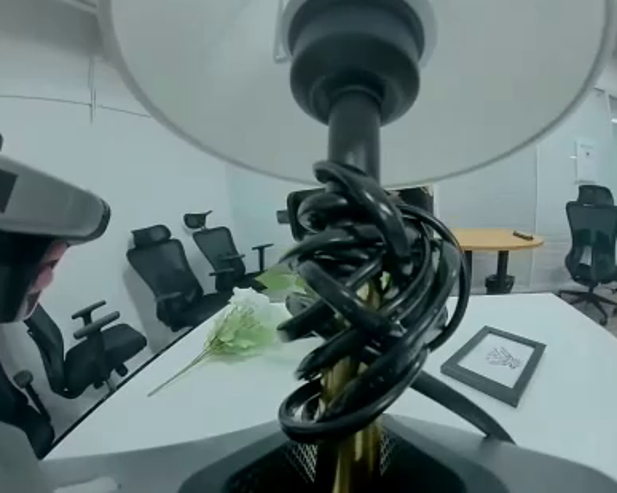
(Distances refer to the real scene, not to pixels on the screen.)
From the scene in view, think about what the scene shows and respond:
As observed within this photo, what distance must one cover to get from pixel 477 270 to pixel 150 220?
2.98 m

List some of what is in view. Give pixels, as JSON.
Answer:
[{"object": "coiled cord", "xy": [364, 294]}]

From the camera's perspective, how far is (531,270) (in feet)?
5.93

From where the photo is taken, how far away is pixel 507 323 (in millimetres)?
331

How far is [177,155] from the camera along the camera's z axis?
2303 mm

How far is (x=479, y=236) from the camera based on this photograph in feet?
4.68

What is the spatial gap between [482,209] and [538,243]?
0.99 meters

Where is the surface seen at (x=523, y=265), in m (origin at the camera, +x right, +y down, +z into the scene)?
(2.137, 0.093, 1.837)

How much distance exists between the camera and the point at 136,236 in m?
1.76

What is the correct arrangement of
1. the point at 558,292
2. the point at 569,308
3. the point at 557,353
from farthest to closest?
the point at 558,292 → the point at 569,308 → the point at 557,353

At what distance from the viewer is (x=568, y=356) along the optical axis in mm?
202

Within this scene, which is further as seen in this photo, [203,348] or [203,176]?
[203,176]

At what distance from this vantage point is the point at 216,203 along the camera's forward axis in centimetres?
274.0

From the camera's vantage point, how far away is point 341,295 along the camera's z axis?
75 mm

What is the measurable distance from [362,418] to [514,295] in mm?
594

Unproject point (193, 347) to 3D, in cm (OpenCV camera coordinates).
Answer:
(-24.1, 19.3, 45.2)

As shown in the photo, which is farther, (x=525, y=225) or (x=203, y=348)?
(x=525, y=225)

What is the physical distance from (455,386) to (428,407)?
5.1 cm
